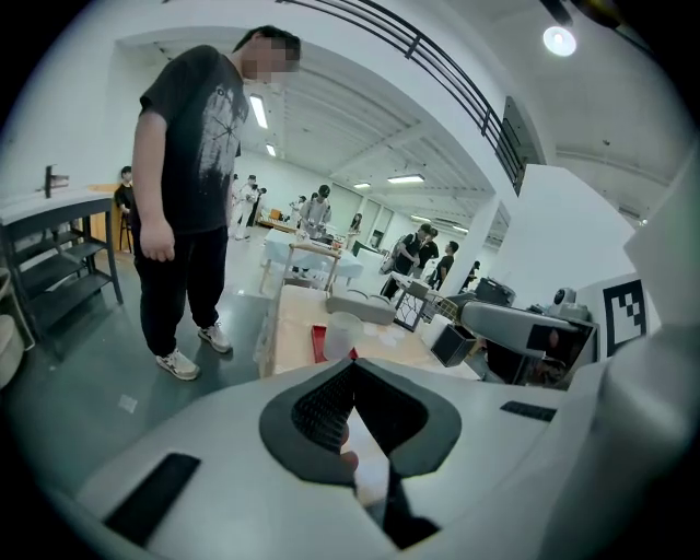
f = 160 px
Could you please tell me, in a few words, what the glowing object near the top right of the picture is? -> A ceiling lamp
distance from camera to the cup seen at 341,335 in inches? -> Around 12.5 inches
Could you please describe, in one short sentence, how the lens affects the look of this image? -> The image has strong fisheye distortion, with curved lines and dark corners.
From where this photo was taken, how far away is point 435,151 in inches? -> Around 83.5 inches
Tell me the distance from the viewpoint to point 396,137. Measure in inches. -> Around 81.4 inches
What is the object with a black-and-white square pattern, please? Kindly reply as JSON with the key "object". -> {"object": "fiducial marker"}
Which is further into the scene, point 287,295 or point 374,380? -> Point 287,295
